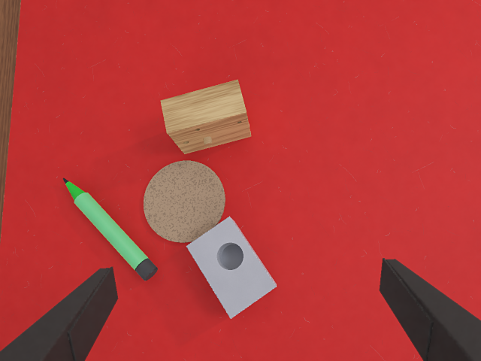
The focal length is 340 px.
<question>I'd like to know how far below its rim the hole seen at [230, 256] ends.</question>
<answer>2.5 cm</answer>
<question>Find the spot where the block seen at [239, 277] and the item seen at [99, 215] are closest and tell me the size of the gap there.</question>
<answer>4.1 cm</answer>
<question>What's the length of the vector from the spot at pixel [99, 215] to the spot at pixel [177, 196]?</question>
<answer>8.1 cm</answer>
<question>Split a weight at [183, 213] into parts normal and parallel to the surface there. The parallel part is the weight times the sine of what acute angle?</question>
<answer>0°</answer>
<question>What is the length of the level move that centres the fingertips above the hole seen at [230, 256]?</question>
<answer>3.4 cm</answer>
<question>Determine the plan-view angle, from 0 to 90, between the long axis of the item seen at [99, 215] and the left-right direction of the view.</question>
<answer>44°</answer>
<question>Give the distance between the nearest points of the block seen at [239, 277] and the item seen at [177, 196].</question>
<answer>0.5 cm</answer>
